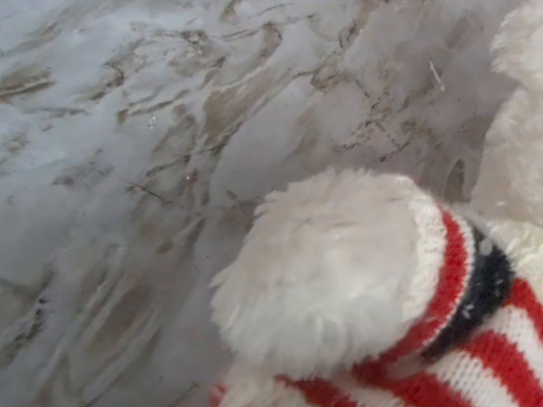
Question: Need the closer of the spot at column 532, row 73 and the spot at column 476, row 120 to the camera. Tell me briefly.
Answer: I'd say the spot at column 532, row 73.

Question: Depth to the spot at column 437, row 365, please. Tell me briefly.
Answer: 121 millimetres.

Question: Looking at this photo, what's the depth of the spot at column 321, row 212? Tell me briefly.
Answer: 117 millimetres or so.

